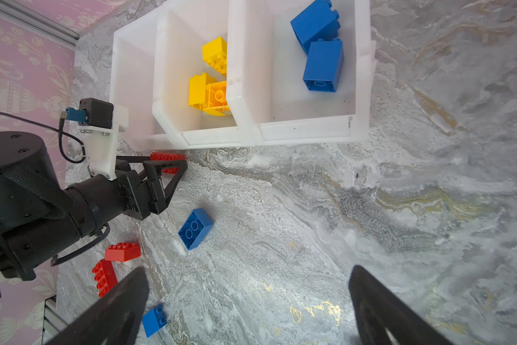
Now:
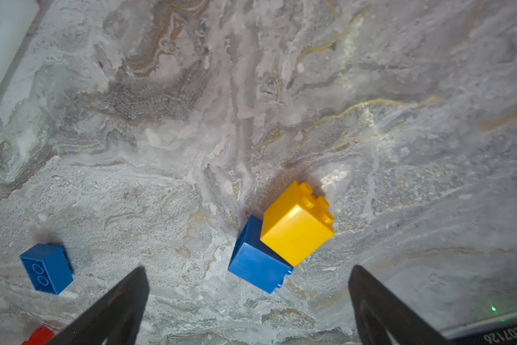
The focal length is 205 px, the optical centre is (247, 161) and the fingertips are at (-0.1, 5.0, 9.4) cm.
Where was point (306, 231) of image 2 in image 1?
out of view
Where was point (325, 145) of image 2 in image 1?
out of view
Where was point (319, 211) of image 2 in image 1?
out of view
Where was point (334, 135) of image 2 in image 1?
out of view
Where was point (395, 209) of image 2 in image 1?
out of view
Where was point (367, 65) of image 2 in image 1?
out of view
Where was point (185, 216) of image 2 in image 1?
[323, 298]
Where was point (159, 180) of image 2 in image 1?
[327, 260]
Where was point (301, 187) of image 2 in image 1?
out of view
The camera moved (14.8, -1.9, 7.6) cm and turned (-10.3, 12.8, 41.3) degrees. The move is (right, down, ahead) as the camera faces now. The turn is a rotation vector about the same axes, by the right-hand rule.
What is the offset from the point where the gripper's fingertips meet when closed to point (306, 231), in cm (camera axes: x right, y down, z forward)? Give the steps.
In image 1: out of view, so can't triangulate
Depth by eye ≈ 13.4 cm
Right of the camera ≈ 3.9 cm
Down from the camera ≈ 4.3 cm
From the fingertips = (right, down, depth) − fingertips = (3.9, 4.3, 13.4) − (-0.1, 5.0, 9.4) = (4.0, -0.7, 4.0) cm
Between the fingers? no
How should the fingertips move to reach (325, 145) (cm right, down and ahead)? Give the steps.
In image 1: out of view, so can't triangulate
Depth by eye ≈ 14.4 cm
Right of the camera = (x − centre x) × depth ÷ focal length = (325 − 247) × 14.4 ÷ 205 = 5.5 cm
Down from the camera = (y − centre y) × depth ÷ focal length = (145 − 161) × 14.4 ÷ 205 = -1.1 cm
From the fingertips = (right, down, depth) − fingertips = (5.5, -1.1, 14.4) − (-0.1, 5.0, 9.4) = (5.6, -6.1, 5.0) cm
Between the fingers? no
